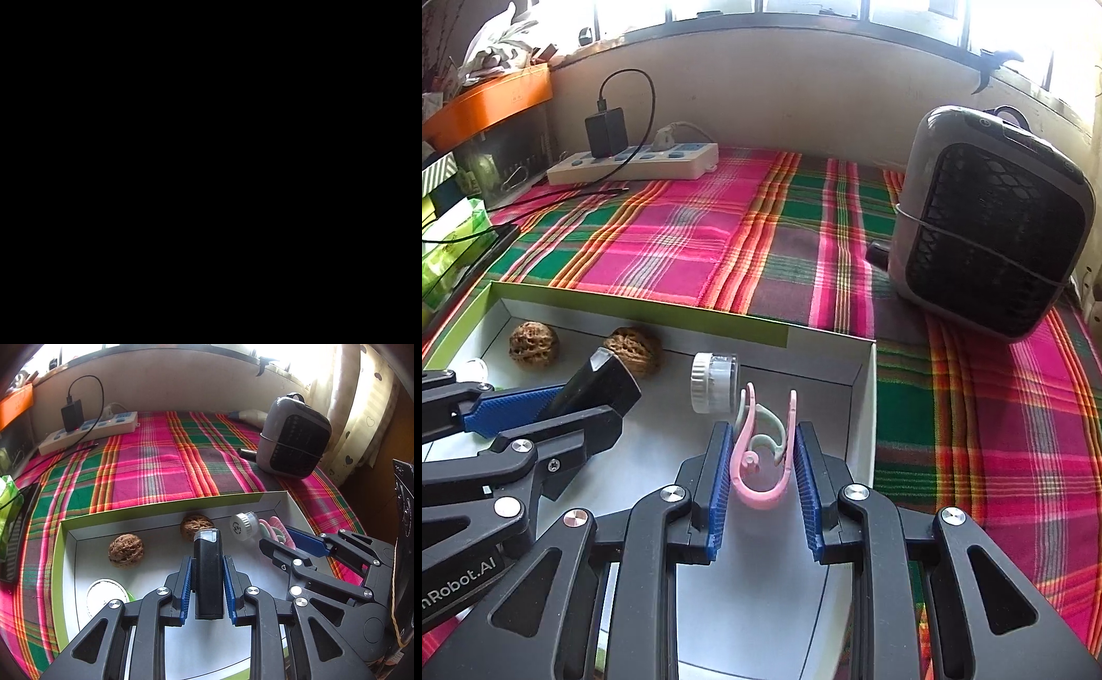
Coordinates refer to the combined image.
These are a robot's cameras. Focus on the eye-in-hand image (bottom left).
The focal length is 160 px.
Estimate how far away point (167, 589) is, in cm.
7.9
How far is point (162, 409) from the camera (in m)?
0.35
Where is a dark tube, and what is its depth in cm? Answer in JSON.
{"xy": [247, 452], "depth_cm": 25.9}
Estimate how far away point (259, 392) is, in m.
0.36
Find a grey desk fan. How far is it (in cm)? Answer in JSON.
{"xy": [292, 436], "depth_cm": 18.1}
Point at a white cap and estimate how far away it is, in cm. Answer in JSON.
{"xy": [243, 526], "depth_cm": 14.3}
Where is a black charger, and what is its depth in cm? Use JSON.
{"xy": [88, 431], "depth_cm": 21.4}
